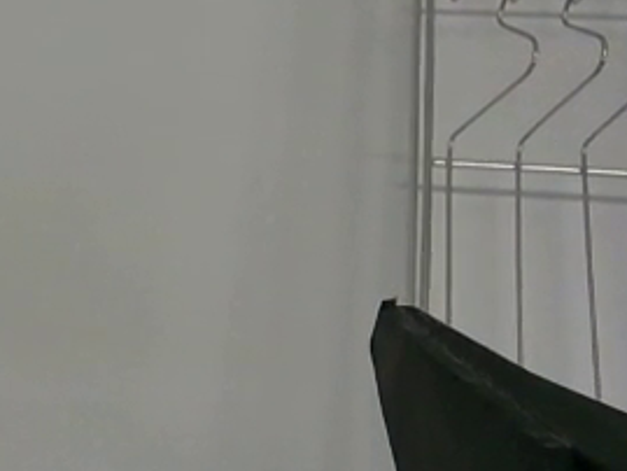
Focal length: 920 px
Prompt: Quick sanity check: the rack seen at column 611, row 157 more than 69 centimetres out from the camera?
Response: No

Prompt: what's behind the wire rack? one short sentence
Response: A pale wall is behind the wire rack.

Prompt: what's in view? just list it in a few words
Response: metal wire rack, pale wall, dark pointed object

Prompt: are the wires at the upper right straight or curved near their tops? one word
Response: curved

